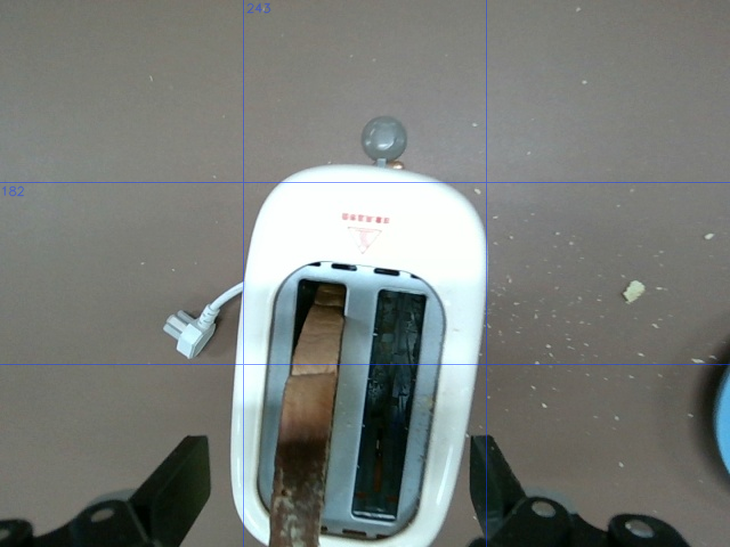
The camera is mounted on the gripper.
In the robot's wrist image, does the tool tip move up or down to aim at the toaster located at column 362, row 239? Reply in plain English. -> Go up to aim at the toaster located at column 362, row 239.
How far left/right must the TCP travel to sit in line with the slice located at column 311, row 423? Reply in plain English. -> Around 11 mm left.
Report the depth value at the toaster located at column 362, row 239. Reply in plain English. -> 221 mm.
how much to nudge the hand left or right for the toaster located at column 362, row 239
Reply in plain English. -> Close to 7 mm right.
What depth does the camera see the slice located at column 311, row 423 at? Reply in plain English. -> 163 mm, roughly.
